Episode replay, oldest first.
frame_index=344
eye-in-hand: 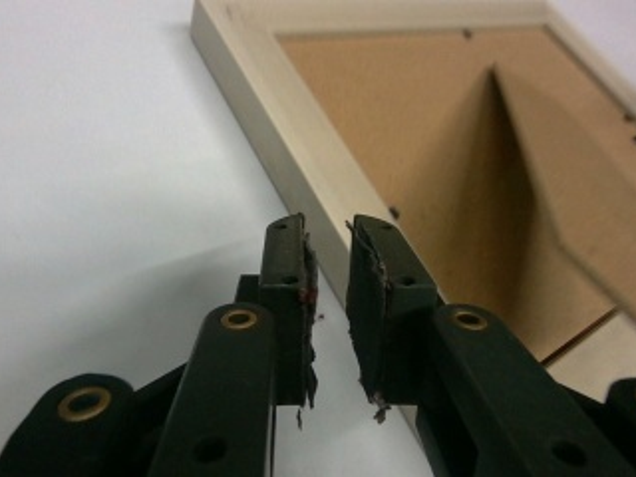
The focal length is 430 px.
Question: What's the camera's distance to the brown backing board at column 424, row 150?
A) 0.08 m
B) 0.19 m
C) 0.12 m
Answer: B) 0.19 m

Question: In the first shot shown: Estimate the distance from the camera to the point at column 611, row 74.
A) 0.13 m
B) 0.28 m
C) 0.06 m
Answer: B) 0.28 m

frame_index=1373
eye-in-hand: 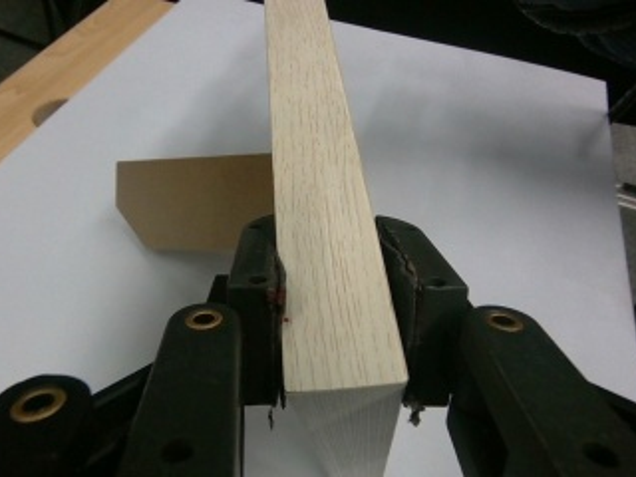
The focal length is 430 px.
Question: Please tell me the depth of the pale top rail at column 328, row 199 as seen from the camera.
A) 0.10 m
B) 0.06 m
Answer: A) 0.10 m

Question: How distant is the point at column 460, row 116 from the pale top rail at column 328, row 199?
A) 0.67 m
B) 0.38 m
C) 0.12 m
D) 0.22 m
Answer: B) 0.38 m

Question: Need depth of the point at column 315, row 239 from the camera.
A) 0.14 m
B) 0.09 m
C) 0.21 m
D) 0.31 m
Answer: B) 0.09 m

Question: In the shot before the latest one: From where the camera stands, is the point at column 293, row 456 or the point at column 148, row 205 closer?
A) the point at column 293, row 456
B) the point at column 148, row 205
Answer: A) the point at column 293, row 456

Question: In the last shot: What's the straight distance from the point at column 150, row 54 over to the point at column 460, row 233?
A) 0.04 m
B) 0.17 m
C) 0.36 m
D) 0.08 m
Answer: C) 0.36 m

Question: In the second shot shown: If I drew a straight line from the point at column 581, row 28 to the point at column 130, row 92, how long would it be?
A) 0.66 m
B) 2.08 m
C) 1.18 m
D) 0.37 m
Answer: D) 0.37 m

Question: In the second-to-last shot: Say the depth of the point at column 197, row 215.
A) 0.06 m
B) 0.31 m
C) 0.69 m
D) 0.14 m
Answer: D) 0.14 m

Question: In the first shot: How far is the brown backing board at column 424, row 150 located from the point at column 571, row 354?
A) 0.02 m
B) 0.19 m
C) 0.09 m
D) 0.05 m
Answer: C) 0.09 m

